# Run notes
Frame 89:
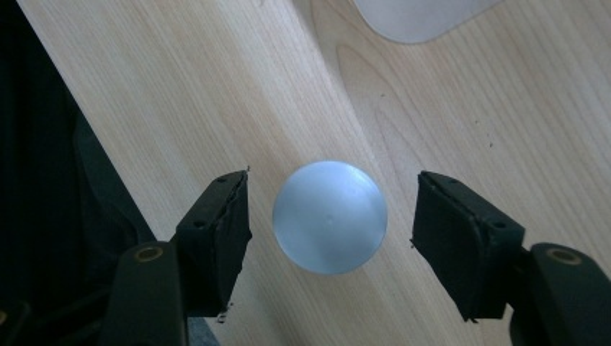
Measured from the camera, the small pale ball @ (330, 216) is 109 mm away.
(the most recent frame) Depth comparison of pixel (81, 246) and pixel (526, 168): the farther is pixel (81, 246).
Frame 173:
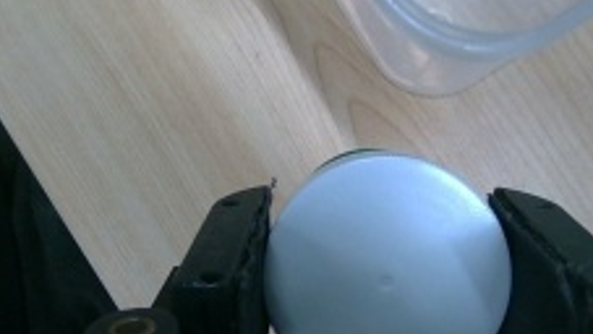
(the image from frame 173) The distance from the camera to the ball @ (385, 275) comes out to 85 mm.
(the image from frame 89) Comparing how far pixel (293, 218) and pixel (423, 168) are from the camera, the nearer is pixel (293, 218).
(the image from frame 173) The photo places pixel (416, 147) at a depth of 239 mm.
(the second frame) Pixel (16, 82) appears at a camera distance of 258 mm.
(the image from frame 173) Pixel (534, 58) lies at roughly 236 mm from the camera.
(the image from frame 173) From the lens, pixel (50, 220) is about 330 mm away.
